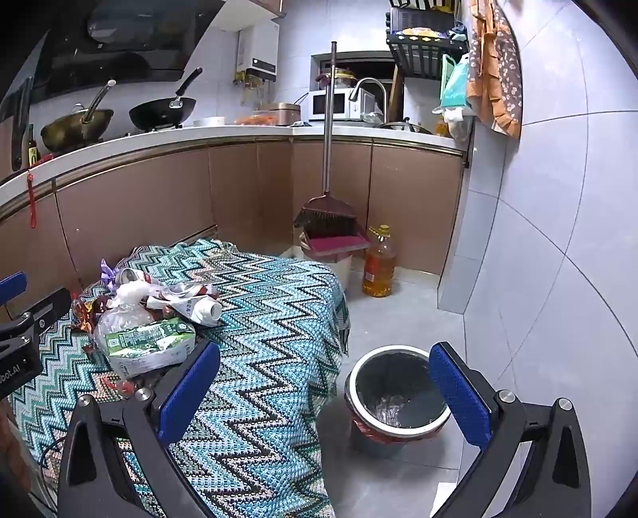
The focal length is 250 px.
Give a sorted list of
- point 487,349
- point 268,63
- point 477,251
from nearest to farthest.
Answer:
1. point 487,349
2. point 477,251
3. point 268,63

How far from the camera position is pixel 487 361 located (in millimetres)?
614

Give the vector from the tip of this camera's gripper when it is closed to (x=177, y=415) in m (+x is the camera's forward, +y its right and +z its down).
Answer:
(-0.065, -0.053, 0.014)

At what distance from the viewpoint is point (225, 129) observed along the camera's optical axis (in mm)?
770

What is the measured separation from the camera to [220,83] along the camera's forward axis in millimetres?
1169

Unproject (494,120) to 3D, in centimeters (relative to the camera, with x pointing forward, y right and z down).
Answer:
(60.1, 61.0, -54.2)

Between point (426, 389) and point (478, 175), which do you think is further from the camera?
point (478, 175)

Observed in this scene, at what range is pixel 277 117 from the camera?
54.84 inches

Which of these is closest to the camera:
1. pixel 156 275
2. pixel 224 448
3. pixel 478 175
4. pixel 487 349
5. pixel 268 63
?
pixel 224 448

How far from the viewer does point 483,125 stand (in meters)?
0.680

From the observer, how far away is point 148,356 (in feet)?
0.712

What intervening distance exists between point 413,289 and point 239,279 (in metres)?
1.059

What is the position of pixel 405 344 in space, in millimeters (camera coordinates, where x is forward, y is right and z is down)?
(938, 331, 297)

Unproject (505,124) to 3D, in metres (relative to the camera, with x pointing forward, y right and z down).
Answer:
(0.554, 0.615, -0.500)

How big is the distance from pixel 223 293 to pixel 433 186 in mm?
1051

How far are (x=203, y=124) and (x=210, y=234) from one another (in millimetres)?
629

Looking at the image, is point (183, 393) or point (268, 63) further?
point (268, 63)

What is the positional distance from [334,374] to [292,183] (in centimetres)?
120.7

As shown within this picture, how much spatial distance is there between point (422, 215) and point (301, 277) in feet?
2.977

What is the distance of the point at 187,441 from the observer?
180 mm

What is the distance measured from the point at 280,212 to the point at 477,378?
1327mm

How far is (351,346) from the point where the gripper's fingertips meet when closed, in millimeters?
846

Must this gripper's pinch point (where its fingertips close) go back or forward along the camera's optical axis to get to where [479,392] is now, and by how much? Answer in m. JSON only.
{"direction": "back", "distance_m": 0.063}

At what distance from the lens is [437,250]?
47.10 inches

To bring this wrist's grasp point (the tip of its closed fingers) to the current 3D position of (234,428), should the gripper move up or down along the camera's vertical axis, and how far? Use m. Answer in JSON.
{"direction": "down", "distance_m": 0.126}

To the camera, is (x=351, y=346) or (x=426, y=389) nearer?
(x=426, y=389)

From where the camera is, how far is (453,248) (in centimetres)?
104.1
